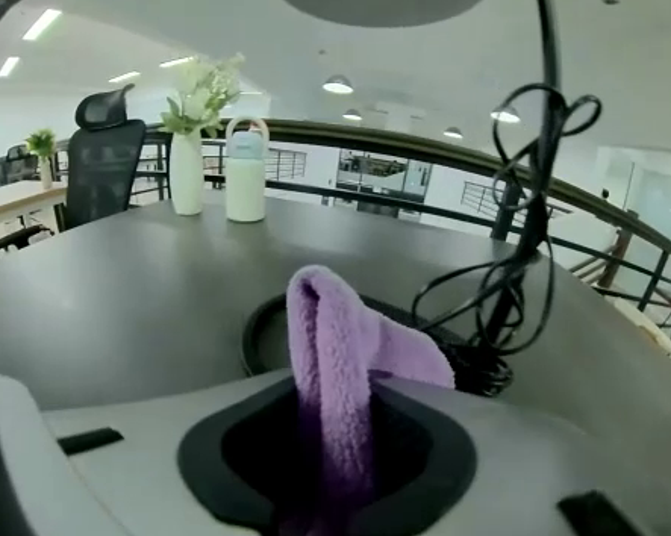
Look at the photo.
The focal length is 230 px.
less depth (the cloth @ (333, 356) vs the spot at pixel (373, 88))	The cloth @ (333, 356).
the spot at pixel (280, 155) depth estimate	577cm.
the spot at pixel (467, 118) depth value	507cm.
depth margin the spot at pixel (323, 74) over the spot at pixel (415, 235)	365cm.
